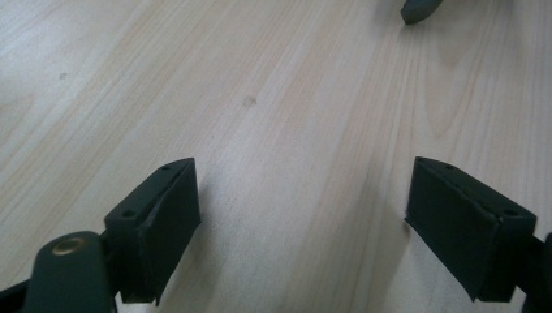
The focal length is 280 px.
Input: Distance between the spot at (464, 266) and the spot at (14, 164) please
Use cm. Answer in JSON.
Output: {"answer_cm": 15.5}
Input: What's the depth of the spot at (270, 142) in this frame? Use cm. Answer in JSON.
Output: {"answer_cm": 11.8}
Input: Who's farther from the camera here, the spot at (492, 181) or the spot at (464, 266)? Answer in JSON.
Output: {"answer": "spot at (492, 181)"}
